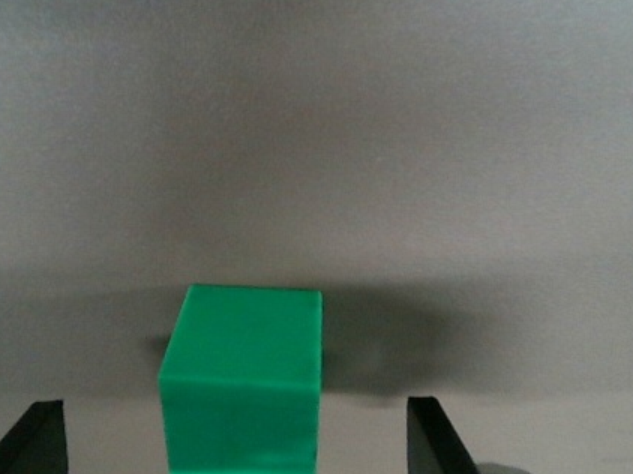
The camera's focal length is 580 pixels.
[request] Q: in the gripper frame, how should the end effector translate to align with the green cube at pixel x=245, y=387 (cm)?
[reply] right by 0.4 cm / up by 2.4 cm
